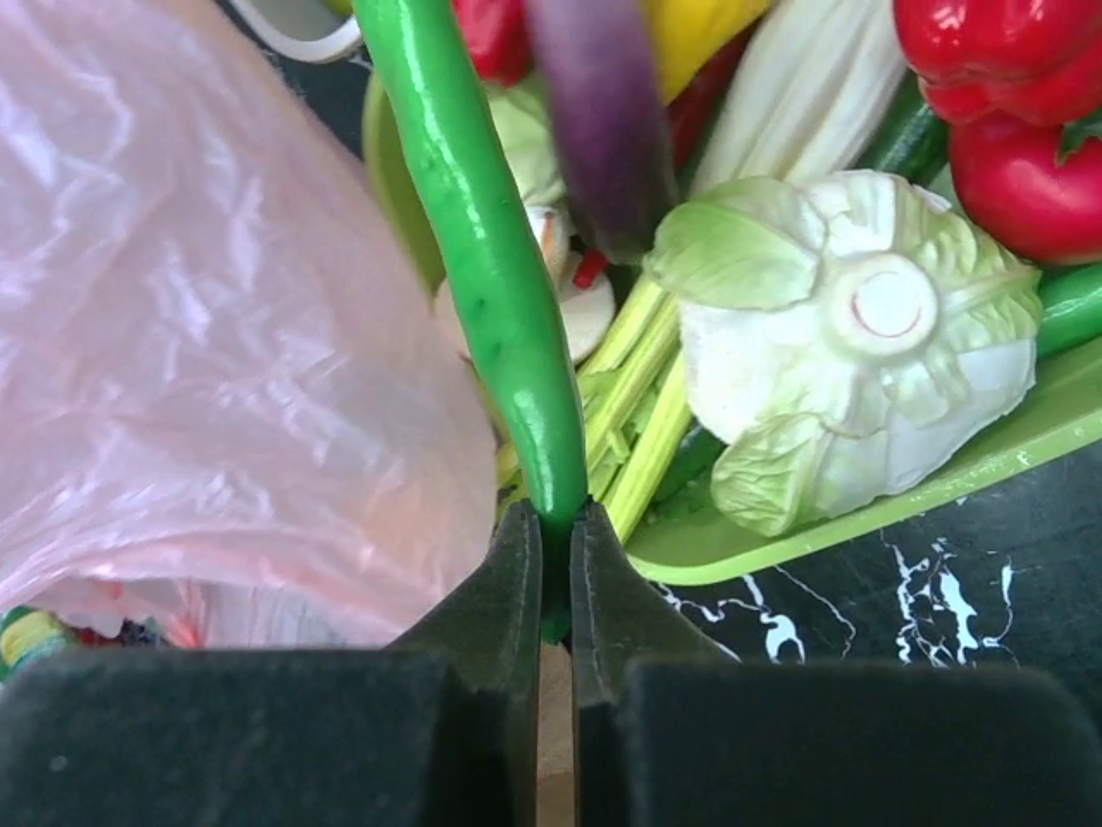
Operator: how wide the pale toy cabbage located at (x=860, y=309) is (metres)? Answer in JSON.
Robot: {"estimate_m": 0.120}
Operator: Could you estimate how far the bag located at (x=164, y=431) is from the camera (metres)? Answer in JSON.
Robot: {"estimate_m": 0.198}
